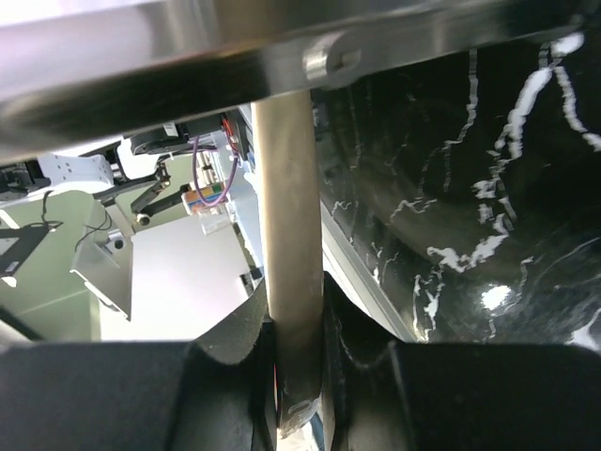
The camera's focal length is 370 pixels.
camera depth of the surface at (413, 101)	0.144 m.
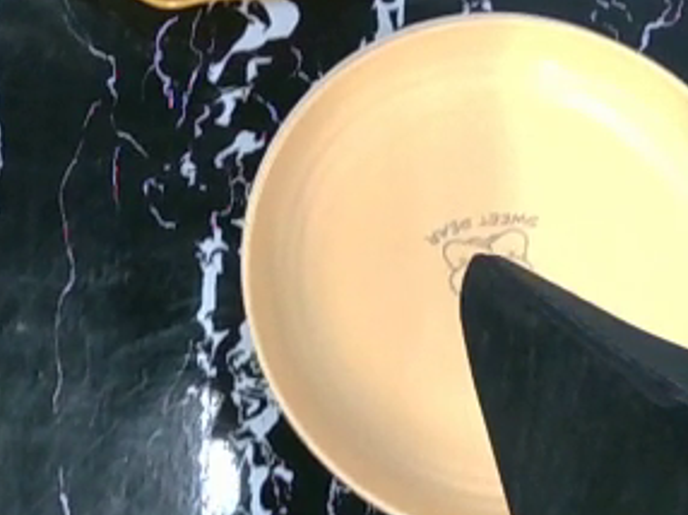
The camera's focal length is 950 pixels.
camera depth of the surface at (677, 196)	0.391 m.
